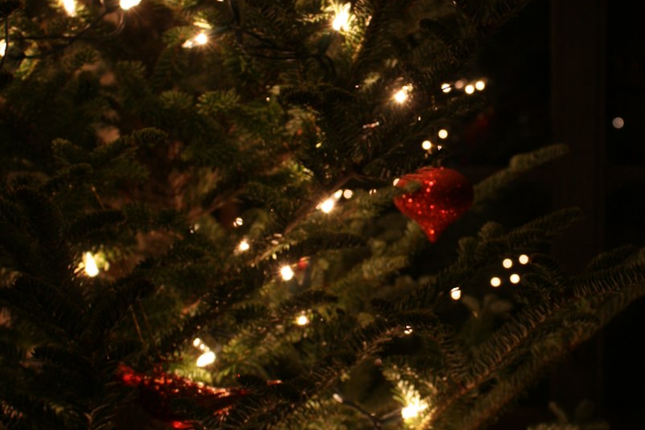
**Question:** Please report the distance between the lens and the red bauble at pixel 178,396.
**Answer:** Roughly 0.899 m from the viewpoint.

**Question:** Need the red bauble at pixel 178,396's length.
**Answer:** Around 0.076 m long.

